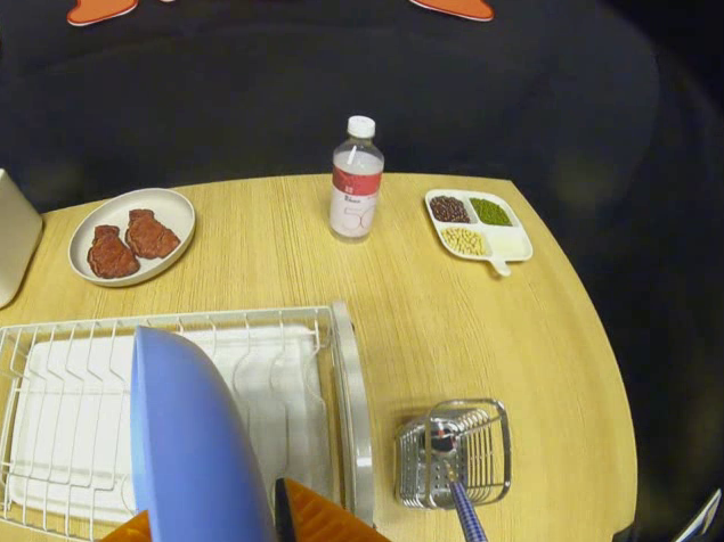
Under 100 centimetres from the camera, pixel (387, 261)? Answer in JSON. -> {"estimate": true}
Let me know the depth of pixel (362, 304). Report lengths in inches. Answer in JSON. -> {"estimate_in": 16.8}
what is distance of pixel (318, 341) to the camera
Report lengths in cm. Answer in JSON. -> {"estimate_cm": 36.4}
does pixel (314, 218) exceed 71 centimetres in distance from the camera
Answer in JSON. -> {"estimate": false}
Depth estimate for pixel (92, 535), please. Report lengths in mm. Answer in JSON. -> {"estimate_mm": 191}
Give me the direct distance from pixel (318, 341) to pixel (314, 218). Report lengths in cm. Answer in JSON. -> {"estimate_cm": 22.5}
